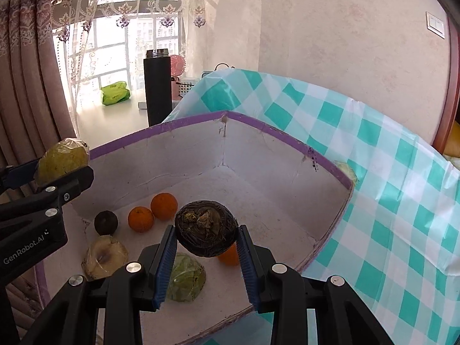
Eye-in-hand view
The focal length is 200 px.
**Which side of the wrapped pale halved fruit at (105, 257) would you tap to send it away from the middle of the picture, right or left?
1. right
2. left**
1

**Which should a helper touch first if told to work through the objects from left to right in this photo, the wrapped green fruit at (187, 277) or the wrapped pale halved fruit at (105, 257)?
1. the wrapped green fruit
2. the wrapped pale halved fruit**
2

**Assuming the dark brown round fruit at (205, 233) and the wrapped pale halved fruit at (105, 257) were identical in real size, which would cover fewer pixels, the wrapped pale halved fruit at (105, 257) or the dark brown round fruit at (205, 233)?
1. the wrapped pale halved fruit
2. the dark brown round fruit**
1

